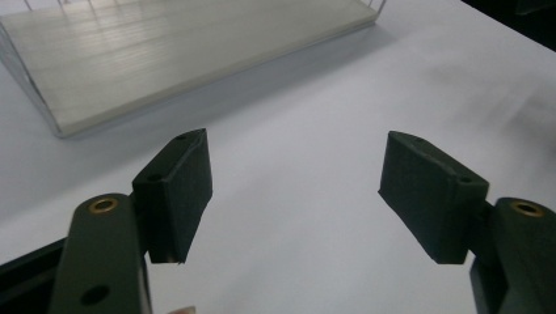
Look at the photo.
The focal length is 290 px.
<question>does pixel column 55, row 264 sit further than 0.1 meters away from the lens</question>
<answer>no</answer>
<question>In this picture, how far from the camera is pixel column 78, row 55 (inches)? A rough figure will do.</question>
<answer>Roughly 10 inches.</answer>
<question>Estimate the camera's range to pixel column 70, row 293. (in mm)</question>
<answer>Close to 49 millimeters.</answer>
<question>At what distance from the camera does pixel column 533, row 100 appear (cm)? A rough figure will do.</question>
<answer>Around 36 centimeters.</answer>
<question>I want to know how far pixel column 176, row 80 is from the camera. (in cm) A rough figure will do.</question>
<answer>Approximately 25 centimeters.</answer>
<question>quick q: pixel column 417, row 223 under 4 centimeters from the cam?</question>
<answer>no</answer>
